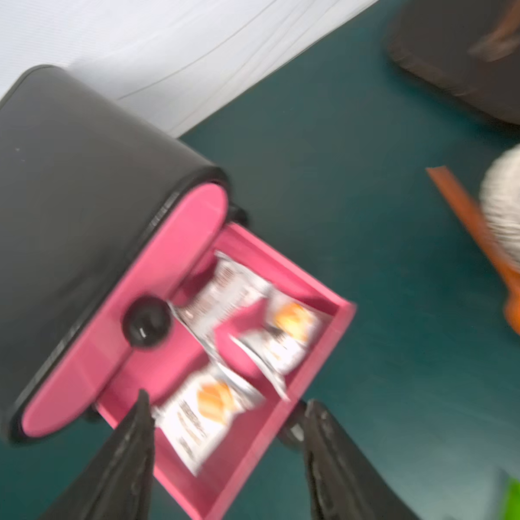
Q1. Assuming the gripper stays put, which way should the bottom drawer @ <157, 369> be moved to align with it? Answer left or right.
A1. right

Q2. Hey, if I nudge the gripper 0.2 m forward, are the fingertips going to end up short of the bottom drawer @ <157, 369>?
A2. No.

